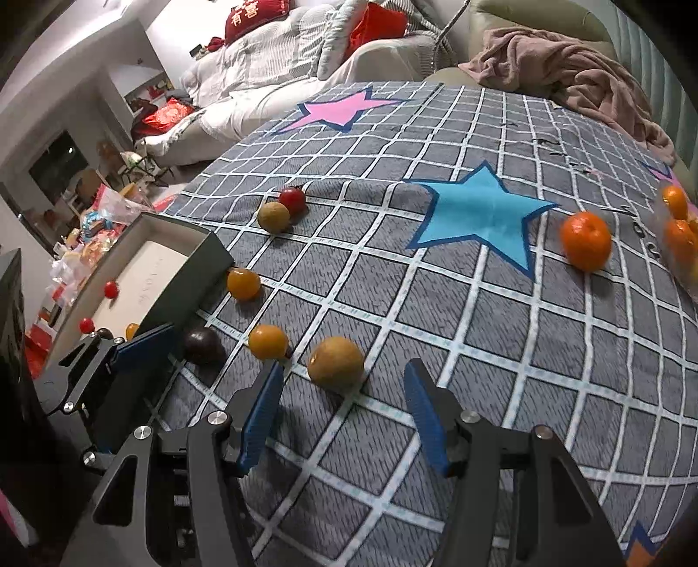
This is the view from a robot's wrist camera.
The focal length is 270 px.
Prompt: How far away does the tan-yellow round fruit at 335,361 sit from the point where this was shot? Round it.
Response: 12 centimetres or so.

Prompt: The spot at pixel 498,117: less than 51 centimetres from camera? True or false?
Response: True.

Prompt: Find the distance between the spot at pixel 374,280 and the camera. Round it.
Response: Depth: 16 centimetres.

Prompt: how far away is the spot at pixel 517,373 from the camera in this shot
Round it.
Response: The depth is 11 centimetres.

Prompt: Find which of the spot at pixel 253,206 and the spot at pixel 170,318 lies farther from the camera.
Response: the spot at pixel 253,206

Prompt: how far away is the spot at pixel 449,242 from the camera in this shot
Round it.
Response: About 16 centimetres from the camera.

